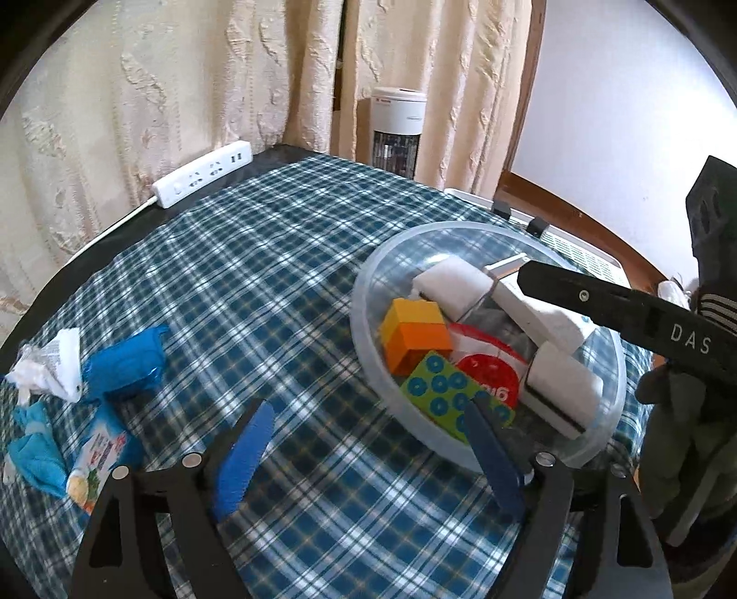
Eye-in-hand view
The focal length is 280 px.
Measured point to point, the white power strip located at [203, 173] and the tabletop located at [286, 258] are 0.28 m apart.
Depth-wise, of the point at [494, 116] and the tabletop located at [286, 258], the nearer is the tabletop located at [286, 258].
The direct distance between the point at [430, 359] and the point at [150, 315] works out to 0.24 m.
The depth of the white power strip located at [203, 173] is 0.35 m.
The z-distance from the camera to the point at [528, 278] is 0.12 m.
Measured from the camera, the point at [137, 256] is 0.25 m away.
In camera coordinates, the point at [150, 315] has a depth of 0.20 m.
